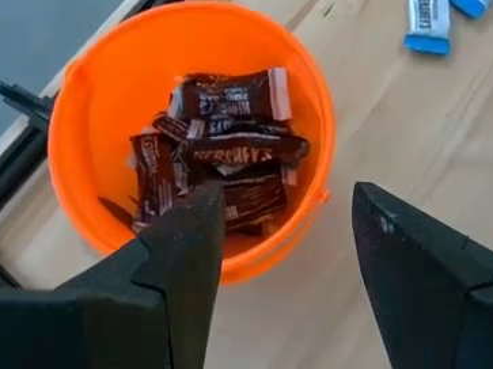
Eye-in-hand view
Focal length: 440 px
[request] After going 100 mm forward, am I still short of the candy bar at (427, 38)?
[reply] yes
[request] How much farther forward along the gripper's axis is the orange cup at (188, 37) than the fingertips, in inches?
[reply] 6.7 in from the fingertips.
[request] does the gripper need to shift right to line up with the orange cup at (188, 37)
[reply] no
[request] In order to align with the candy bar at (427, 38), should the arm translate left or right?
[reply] My answer: right.
